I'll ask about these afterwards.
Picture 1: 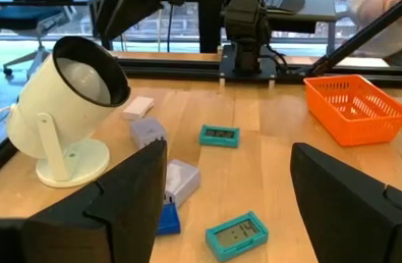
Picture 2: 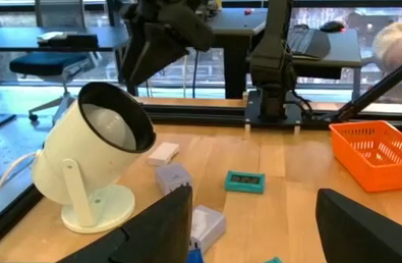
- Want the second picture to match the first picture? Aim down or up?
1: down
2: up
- 1
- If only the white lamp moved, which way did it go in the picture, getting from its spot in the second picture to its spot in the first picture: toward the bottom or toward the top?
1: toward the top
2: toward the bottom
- 1
